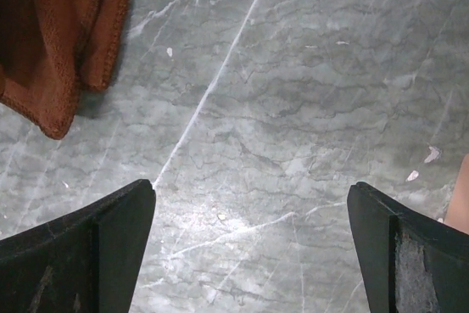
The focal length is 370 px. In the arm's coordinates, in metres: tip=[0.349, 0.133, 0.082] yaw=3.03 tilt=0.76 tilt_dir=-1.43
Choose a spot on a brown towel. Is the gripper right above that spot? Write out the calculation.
Brown towel: pixel (13, 6)
Where the gripper would land: (283, 158)
Gap right in the image ≈ -0.170 m
Gap up in the image ≈ 0.094 m
Image right, in the arm's axes = (cos(yaw), sin(yaw)) = (cos(3.03), sin(3.03)) = (-0.994, 0.111)
Image up, in the arm's axes = (-sin(yaw), cos(yaw)) = (-0.111, -0.994)
Move = gap right × image right + gap up × image up = -0.170 × (-0.994, 0.111) + 0.094 × (-0.111, -0.994) = (0.159, -0.112) m
New position = tip + move = (0.349, 0.133) + (0.159, -0.112) = (0.508, 0.021) m
Distance to move = √(0.159² + (-0.112)²) = 0.194 m
Lined up (within 0.02 m)? 0.194 ≥ 0.02, so no
